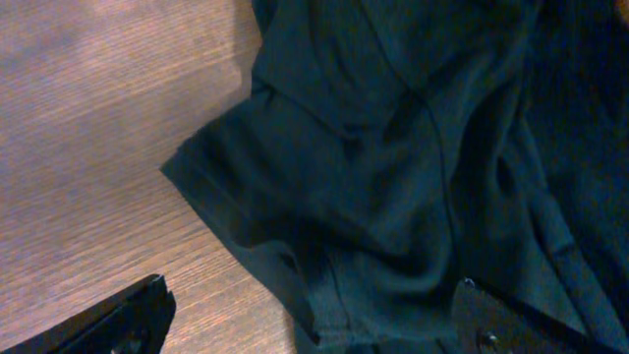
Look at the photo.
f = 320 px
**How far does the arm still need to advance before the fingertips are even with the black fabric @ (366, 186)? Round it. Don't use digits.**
ten centimetres

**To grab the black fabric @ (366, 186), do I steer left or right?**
right

